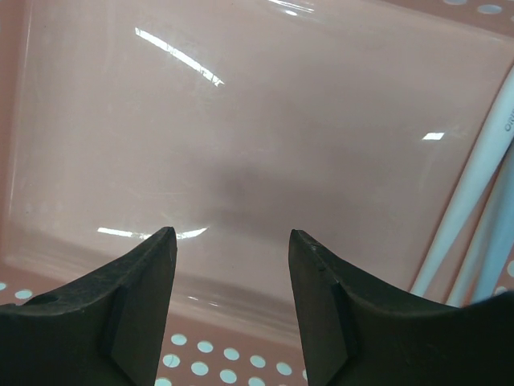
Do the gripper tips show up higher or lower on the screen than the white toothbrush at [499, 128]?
Lower.
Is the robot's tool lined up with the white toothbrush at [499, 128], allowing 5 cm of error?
No.
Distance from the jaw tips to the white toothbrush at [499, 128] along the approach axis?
0.047 m.
